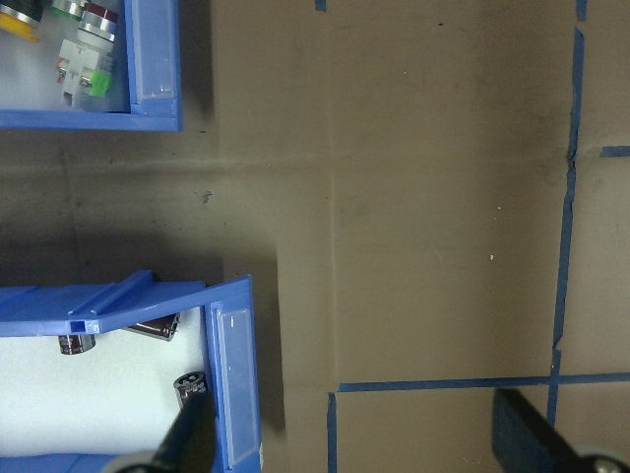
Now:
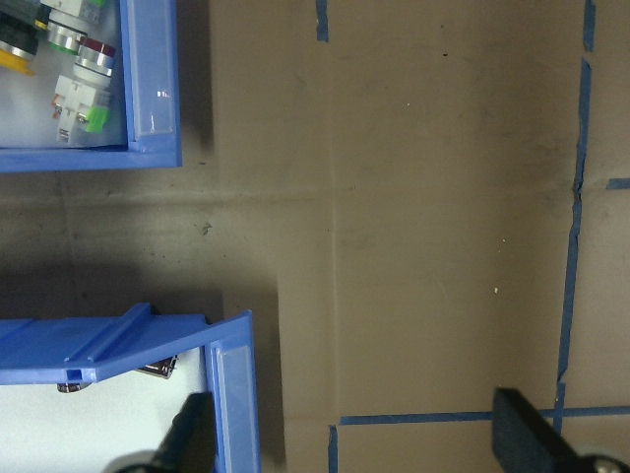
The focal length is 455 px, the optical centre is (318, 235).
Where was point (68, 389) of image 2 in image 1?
[71, 351]
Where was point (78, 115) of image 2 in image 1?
[81, 79]
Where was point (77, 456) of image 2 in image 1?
[80, 422]
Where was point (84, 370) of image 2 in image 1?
[87, 321]
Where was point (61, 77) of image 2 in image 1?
[65, 41]
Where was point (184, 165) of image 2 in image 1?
[185, 131]
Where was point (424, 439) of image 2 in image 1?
[421, 407]
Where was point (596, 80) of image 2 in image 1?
[588, 48]
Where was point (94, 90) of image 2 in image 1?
[97, 54]
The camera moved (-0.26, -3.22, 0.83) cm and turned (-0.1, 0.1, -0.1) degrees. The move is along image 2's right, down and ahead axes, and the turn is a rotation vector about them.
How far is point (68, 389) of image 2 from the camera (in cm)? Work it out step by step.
Match in image 1: (71, 351)
Lens distortion: small
With the camera's turn undone = (71, 351) rotated by (0.1, -0.1, 0.1) degrees = (70, 350)
Disparity in y = 350 - 389 = -39 px
Pixels from centre = 350 - 235 = 115 px
Depth = (focal length * move down - pixels from centre * move ahead) / disparity = (455 * (-3.22) - 115 * 0.83) / (-39) = (-1465.1 - 95.45) / (-39) = -1560.55 / (-39) = 40.0 cm
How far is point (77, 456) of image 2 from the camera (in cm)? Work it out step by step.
Match in image 1: (80, 422)
Lens distortion: small
With the camera's turn undone = (80, 422) rotated by (0.1, -0.1, 0.1) degrees = (79, 421)
Disparity in y = 421 - 456 = -35 px
Pixels from centre = 421 - 235 = 186 px
Depth = (focal length * move down - pixels from centre * move ahead) / disparity = (455 * (-3.22) - 186 * 0.83) / (-35) = (-1465.1 - 154.38) / (-35) = -1619.48 / (-35) = 46.3 cm
